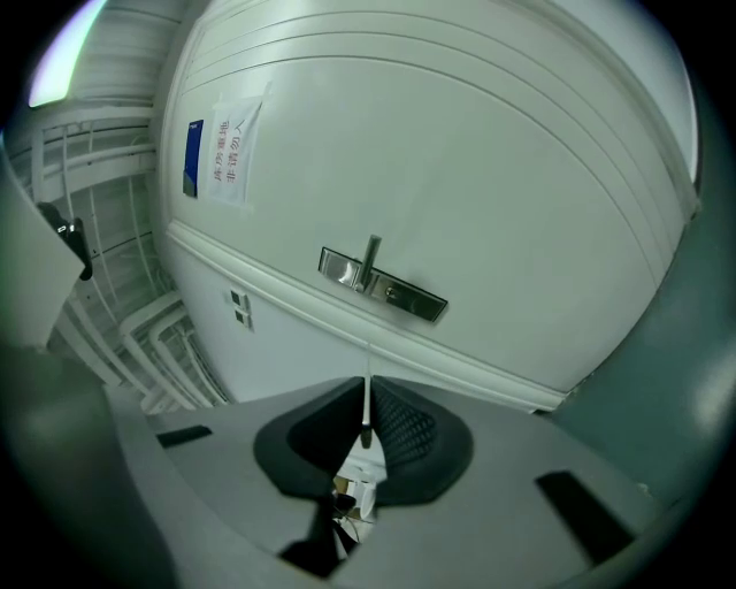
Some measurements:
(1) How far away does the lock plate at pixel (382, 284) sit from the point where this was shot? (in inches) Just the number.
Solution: 16.1
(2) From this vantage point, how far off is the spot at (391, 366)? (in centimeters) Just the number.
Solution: 55.2
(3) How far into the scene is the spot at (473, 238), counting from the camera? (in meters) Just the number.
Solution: 0.311
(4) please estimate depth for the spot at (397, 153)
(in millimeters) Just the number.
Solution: 274
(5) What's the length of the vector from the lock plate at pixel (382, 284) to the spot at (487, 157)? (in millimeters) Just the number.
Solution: 343
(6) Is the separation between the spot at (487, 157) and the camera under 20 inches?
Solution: yes
